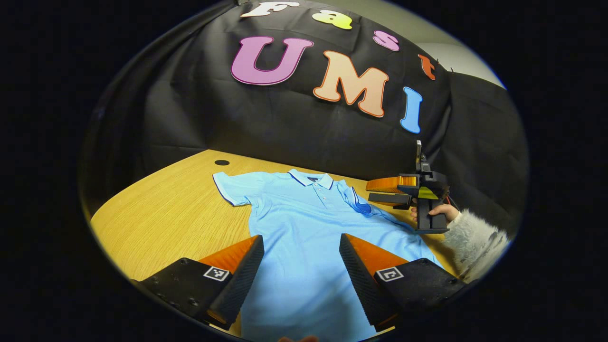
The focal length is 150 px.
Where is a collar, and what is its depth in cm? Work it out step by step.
Position in the image: (326, 181)
Edges: (292, 176), (333, 182)
Span in the image = √((333 − 292)² + (182 − 176)²) = 41 px
Actual span ≈ 14.8 cm
Distance from the camera = focal length × actual span ÷ span in the image = 150 × 14.8 ÷ 41 = 54.1 cm
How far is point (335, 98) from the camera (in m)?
0.520
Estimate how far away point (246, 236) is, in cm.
20.9
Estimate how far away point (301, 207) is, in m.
0.332
